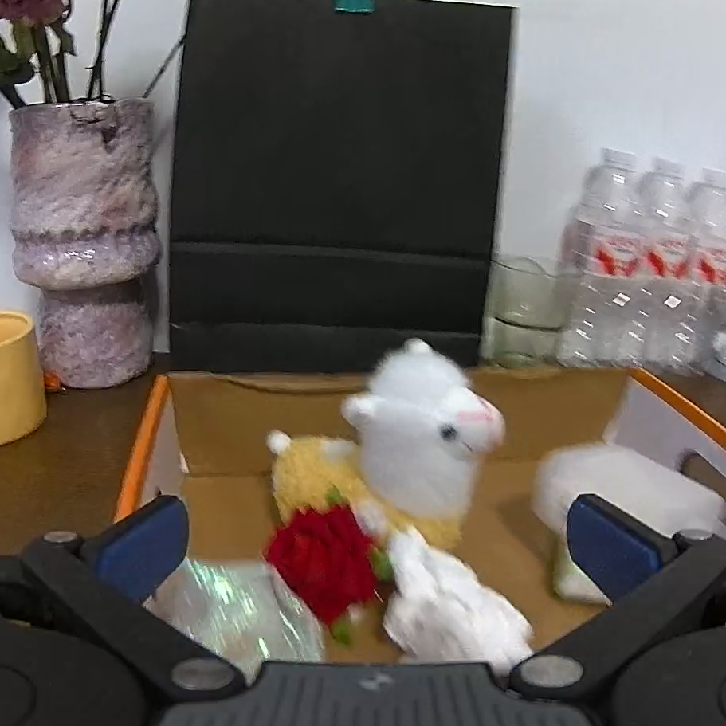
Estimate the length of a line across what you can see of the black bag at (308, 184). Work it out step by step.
True size ≈ 24.6 cm
Endpoints: (172, 175), (497, 198)
Size in pixels = √((497 - 172)² + (198 - 175)²) = 326 px
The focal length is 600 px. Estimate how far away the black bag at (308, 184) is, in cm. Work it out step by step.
Distance from the camera = focal length × true size / size in pixels = 600 × 24.6 / 326 = 45.3 cm
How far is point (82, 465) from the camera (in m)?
0.37
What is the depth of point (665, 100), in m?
0.53
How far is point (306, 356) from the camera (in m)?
0.47
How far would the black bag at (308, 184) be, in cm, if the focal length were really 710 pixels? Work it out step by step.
Distance from the camera = focal length × true size / size in pixels = 710 × 24.6 / 326 = 53.6 cm
